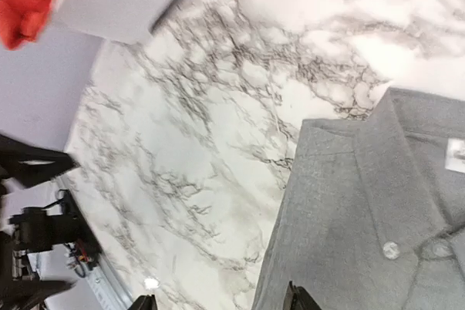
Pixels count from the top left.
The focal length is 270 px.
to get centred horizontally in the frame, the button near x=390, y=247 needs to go left.
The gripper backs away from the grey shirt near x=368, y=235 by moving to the left.
